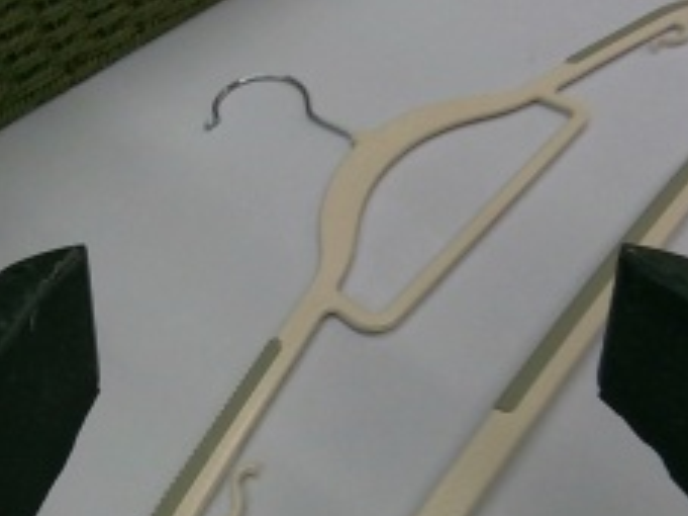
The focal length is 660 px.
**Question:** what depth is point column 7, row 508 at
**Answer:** It's roughly 7.1 cm from the lens.

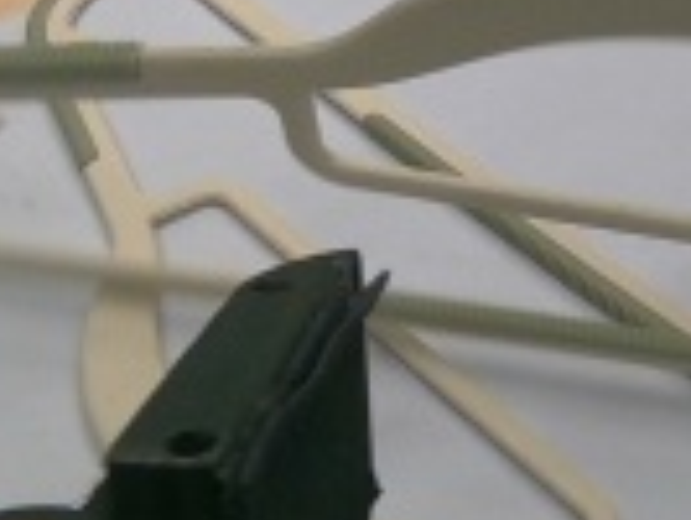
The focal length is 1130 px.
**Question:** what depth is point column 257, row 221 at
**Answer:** It's roughly 30.2 cm from the lens.

